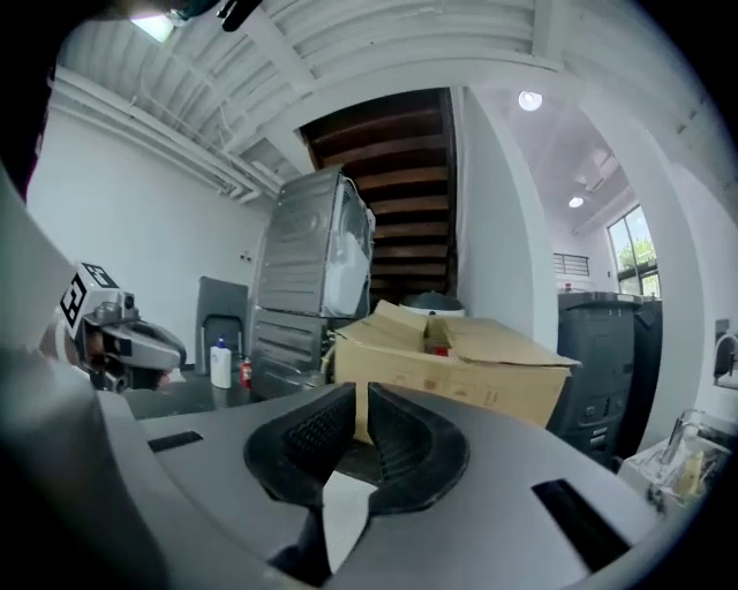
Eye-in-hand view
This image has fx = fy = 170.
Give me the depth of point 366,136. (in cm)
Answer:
The camera is 122.3 centimetres from point 366,136.
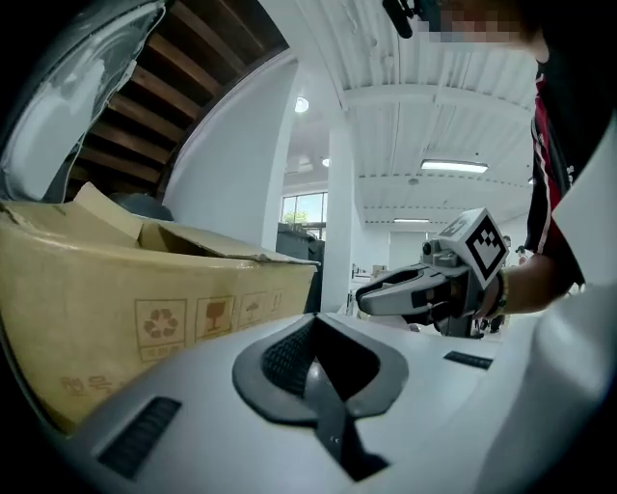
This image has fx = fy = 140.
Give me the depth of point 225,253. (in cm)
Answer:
The camera is 22.0 centimetres from point 225,253.
